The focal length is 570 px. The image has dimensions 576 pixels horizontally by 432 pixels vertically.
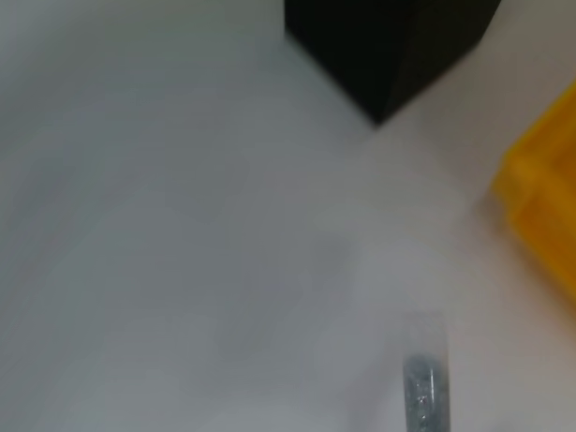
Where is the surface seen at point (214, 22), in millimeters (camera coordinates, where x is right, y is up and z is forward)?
(-39, 103, 303)

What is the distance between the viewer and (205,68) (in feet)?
0.969

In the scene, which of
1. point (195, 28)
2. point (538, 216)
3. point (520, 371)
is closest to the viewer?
point (538, 216)

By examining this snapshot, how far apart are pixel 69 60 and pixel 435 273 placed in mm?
214

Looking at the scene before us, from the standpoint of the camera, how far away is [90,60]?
29.8 cm

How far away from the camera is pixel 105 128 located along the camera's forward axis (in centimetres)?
28.7

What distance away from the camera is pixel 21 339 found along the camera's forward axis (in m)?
0.258

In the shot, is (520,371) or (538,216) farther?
(520,371)

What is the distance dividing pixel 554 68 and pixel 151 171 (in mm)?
210

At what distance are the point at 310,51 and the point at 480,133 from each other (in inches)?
3.66

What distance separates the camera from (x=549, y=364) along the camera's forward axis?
249 millimetres

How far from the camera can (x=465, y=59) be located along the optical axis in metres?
0.293

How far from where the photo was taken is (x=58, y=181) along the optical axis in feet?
0.918

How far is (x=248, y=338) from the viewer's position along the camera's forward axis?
0.255 metres

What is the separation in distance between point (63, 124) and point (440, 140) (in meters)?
0.189

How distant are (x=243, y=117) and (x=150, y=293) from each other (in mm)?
98

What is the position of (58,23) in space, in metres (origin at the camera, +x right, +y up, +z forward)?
(-0.122, 0.102, 0.305)

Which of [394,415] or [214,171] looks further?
[214,171]

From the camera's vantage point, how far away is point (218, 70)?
295mm

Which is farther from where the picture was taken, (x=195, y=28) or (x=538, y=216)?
(x=195, y=28)

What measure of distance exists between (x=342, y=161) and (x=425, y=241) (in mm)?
56

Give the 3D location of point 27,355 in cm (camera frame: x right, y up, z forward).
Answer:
(-11.6, -6.2, 25.6)

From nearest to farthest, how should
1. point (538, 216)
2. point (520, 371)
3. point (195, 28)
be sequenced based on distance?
point (538, 216), point (520, 371), point (195, 28)
